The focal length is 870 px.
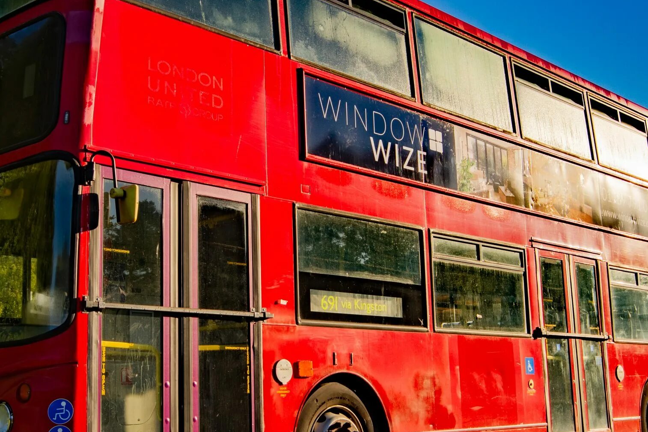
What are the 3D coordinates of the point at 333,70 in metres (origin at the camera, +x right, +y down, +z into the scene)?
(0.09, -1.39, 8.29)

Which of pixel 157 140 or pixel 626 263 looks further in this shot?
pixel 626 263

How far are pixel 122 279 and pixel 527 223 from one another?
6019mm

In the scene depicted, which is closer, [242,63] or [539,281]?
[242,63]

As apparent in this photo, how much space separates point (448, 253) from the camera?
30.3ft

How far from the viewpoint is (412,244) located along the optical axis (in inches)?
347

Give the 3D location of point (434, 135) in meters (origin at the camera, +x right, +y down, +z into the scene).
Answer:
(1.17, -0.86, 9.34)

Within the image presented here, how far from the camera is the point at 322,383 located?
7639 mm

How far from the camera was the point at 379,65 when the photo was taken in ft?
29.1

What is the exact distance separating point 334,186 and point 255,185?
1.06m

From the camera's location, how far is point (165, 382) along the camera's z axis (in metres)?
6.16

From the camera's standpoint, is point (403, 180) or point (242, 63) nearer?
point (242, 63)

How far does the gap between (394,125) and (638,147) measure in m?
6.43

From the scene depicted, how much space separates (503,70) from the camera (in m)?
10.9

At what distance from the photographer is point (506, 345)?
992 centimetres

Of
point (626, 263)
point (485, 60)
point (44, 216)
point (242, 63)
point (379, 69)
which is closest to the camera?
point (44, 216)

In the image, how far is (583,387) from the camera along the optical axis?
11131 mm

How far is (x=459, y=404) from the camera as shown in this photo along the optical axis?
29.8 ft

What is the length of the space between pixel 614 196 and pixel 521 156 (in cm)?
270

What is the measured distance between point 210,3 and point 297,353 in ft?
9.94

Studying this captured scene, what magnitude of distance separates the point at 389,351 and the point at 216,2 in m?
3.60

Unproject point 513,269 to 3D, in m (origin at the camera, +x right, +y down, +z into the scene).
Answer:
(2.19, 0.61, 10.23)

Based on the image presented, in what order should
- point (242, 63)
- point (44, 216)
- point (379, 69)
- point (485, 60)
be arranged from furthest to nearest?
point (485, 60) → point (379, 69) → point (242, 63) → point (44, 216)
